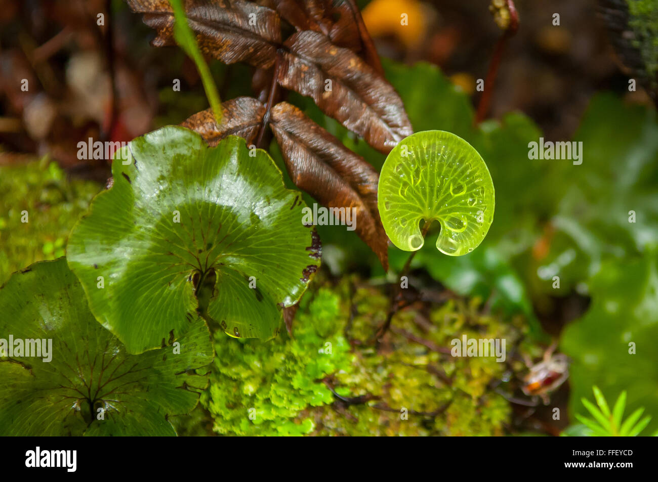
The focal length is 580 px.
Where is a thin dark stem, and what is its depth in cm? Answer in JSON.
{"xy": [399, 291], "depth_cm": 16.2}
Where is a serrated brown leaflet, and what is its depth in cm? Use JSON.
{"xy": [330, 173], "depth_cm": 14.2}
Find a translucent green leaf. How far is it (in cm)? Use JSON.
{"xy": [192, 241], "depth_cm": 13.3}
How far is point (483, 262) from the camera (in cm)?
19.8
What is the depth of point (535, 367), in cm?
17.8
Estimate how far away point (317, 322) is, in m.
0.16
